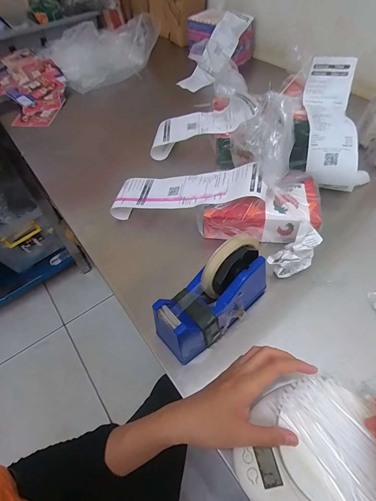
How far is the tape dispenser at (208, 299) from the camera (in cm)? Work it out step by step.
Edges: (157, 334), (259, 245)
Physical size: about 16.7 cm
Size in the image = sqrt((259 - 157)^2 + (334 - 245)^2) = 135 px
Focal length: about 280 px
Distance = focal length * physical size / size in the image = 280 * 16.7 / 135 = 34.6 cm
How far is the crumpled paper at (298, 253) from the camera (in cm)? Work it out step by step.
Edges: (318, 232), (275, 276)
Physical size: about 8.9 cm
Size in the image = sqrt((318 - 275)^2 + (276 - 232)^2) = 62 px
Distance = focal length * physical size / size in the image = 280 * 8.9 / 62 = 40.2 cm
